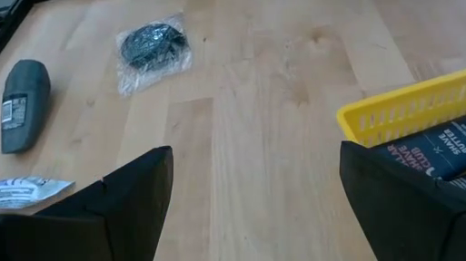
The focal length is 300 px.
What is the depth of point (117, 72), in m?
0.363
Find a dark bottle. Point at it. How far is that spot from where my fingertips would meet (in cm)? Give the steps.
Where the fingertips would meet: pixel (254, 152), depth ≈ 11.0 cm
Dark bottle: pixel (447, 148), depth ≈ 20.1 cm
Forward = object depth − fingertip depth = 20.1 − 11.0 = 9.1 cm
Right of the fingertips ≈ 14.2 cm
Down from the fingertips ≈ 1.4 cm
Total distance = √(forward² + right² + down²) = √(9.1² + 14.2² + 1.4²) = 16.9 cm
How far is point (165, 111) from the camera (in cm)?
30.6
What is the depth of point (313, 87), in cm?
28.2
